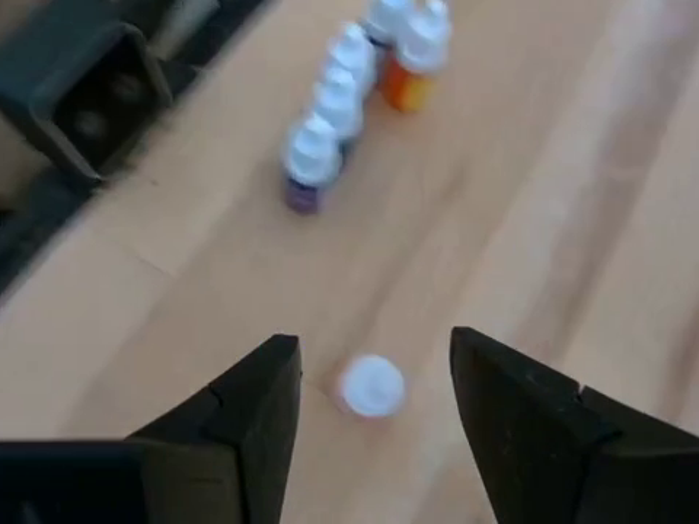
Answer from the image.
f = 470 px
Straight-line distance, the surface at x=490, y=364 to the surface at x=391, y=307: 92mm.
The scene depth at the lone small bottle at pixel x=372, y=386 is 137mm.
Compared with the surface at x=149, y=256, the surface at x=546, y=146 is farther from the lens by 40mm.
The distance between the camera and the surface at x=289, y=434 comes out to 89mm.
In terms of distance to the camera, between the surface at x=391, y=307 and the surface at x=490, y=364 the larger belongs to the surface at x=391, y=307.
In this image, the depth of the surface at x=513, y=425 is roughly 78mm.
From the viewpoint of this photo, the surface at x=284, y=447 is 85mm away.
